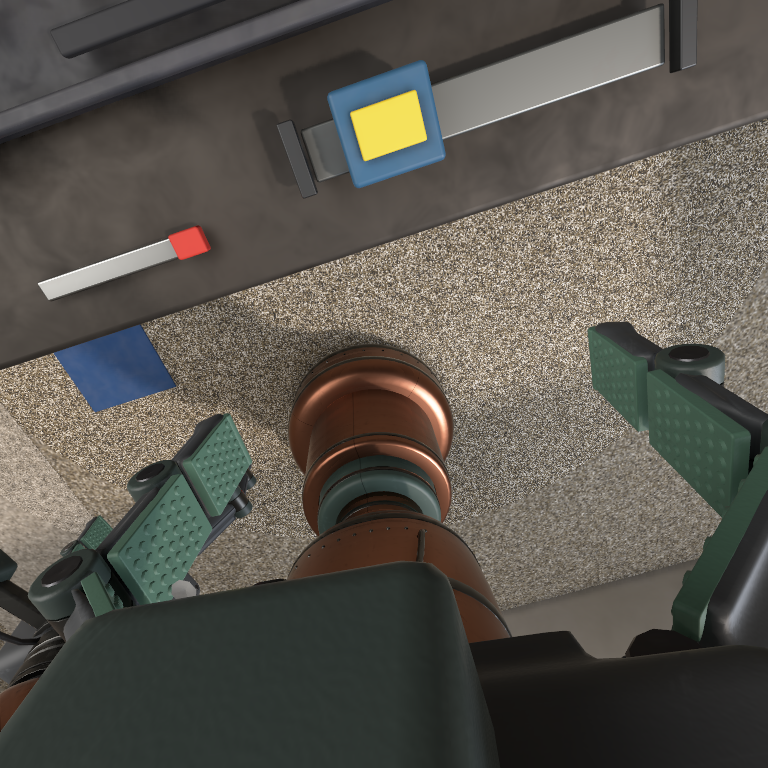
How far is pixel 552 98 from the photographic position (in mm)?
438

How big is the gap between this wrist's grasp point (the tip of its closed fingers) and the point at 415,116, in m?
0.323

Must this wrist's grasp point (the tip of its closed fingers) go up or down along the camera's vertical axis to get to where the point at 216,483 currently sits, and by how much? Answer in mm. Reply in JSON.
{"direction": "down", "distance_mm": 29}

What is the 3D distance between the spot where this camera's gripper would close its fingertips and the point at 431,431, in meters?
1.069

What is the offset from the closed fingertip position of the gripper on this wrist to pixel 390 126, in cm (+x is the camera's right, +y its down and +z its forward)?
(-0.3, -23.2, 21.7)

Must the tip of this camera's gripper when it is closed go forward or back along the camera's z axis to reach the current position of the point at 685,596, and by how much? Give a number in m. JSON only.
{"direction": "back", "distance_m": 0.108}

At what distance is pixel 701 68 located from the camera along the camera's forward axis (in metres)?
0.463

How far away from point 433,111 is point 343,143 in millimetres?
84

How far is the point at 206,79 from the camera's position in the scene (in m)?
0.437

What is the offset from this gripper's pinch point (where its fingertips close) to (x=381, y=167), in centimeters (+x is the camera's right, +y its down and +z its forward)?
(-1.1, -20.5, 23.6)

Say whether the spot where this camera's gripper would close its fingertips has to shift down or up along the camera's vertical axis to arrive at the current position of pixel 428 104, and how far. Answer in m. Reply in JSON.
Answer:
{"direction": "up", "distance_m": 0.251}

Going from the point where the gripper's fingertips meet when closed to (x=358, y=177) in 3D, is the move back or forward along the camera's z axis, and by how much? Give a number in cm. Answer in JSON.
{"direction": "forward", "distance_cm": 23.8}

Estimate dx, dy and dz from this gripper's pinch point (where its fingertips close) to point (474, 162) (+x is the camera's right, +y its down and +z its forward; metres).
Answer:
(0.091, -0.249, 0.315)

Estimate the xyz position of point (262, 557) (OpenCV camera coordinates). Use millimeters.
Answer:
(-490, 700, 1789)

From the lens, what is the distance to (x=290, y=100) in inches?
17.69

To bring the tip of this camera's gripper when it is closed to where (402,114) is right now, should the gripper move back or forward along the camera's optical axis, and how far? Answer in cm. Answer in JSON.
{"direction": "forward", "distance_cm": 21.4}

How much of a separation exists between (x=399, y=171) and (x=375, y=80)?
7.3 cm

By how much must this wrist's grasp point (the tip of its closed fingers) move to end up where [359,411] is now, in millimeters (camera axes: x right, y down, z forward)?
(-72, 66, 990)

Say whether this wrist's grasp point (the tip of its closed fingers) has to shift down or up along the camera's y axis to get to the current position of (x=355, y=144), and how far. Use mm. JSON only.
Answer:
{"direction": "up", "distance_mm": 221}

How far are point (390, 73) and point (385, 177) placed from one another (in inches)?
3.17
